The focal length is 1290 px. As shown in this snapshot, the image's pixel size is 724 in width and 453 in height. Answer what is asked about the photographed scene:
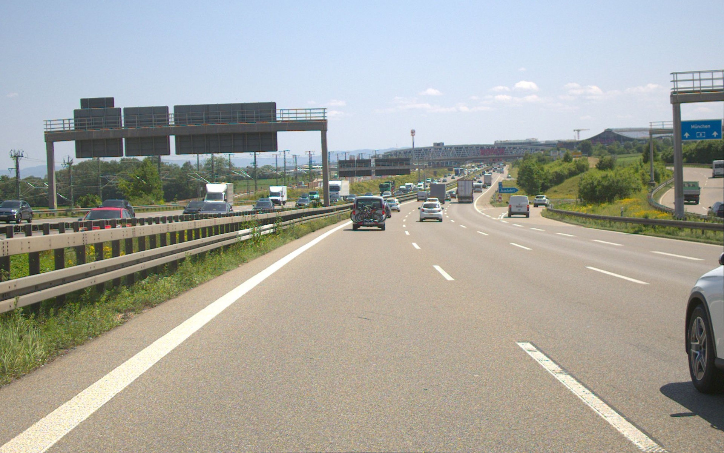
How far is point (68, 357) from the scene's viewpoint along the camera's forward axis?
12875mm

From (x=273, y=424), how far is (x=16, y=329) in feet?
14.3

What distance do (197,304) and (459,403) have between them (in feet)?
32.7

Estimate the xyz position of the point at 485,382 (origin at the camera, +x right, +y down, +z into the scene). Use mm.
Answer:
(1115, 1409, 11419)

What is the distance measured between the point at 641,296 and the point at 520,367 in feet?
34.0

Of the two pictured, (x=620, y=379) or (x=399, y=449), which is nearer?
(x=399, y=449)

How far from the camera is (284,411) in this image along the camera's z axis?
972 centimetres

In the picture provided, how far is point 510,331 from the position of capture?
16.0 m

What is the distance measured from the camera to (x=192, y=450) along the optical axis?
8.16m

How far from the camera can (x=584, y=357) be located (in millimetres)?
13329

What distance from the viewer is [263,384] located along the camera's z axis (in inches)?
440

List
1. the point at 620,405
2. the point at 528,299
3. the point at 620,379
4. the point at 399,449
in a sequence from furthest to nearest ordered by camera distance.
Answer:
the point at 528,299 > the point at 620,379 > the point at 620,405 > the point at 399,449

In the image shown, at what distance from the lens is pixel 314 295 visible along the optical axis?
22.0m

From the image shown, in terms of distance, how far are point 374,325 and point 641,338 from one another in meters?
3.42

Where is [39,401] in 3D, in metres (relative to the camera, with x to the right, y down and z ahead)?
(-2.50, 1.39, 10.09)

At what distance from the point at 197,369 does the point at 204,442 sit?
3.80 meters

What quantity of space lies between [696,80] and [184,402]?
6030cm

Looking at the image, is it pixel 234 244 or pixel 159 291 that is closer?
pixel 159 291

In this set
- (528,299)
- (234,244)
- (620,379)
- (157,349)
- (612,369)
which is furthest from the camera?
(234,244)

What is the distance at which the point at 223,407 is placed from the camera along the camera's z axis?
9959mm

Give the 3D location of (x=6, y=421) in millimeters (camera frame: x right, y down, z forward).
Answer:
(-2506, 1405, 9167)

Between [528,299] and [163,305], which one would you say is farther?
[528,299]

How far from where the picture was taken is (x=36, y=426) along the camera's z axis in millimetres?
8986
